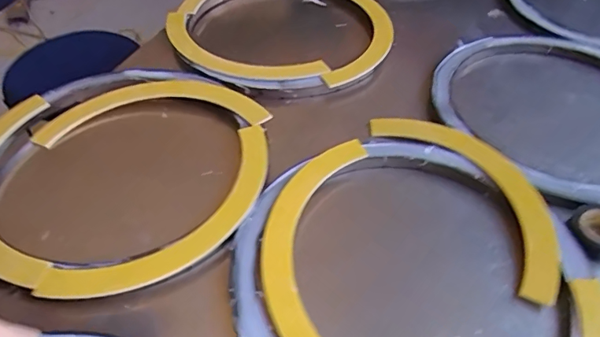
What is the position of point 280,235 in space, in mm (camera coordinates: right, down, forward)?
(-19, 67, 491)

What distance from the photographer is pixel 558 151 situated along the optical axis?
59.2 centimetres

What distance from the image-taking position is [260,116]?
609mm

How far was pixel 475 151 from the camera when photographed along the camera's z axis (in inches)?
22.51

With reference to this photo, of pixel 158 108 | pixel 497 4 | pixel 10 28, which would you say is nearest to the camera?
pixel 158 108

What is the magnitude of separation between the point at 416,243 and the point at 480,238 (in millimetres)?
67

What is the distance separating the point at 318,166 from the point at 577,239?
27.6 cm

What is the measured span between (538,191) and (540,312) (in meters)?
0.136

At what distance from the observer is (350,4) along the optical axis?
2.702 ft

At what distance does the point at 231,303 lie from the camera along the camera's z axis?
444mm

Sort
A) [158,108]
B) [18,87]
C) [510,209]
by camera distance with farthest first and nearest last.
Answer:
[18,87] > [158,108] > [510,209]

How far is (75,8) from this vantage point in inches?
91.34

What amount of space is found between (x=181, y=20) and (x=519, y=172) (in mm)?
537

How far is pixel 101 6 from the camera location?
2.364m

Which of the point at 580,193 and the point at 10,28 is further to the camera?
the point at 10,28

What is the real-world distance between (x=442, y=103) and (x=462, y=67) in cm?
11.0

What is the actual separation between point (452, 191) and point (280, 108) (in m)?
0.250

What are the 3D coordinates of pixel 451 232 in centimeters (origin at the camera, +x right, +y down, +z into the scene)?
(16.2, 6.9, 52.7)

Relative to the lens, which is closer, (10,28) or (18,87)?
(18,87)

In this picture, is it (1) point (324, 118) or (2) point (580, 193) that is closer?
(2) point (580, 193)

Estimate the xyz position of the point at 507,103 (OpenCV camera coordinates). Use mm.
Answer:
(284, -89, 673)

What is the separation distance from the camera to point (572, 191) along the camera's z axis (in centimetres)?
54.1

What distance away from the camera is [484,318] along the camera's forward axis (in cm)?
44.9
